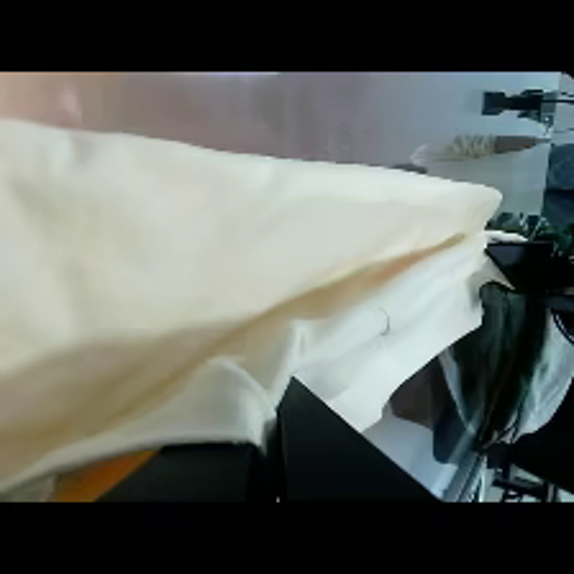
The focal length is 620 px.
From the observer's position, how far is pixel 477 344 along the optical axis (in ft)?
2.913

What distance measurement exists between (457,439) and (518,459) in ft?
3.240

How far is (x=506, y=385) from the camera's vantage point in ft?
3.047

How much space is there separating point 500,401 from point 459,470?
13.5 centimetres

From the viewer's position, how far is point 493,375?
0.937 m

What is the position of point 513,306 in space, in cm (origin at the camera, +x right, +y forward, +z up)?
(35.4, 88.5, -1.4)

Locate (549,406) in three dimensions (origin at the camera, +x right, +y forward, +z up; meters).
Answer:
(0.454, 0.990, -0.177)

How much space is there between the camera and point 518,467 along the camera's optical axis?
68.34 inches

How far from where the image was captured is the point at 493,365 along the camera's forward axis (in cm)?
93.3

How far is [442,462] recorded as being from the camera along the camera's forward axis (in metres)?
0.814

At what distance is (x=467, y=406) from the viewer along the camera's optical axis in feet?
2.916

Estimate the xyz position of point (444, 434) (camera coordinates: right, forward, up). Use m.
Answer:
(0.232, 0.806, -0.181)

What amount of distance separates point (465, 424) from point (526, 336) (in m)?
0.156

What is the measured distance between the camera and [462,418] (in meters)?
0.869

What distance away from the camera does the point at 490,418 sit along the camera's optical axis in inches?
37.59

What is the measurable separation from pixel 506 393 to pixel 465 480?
0.153 meters
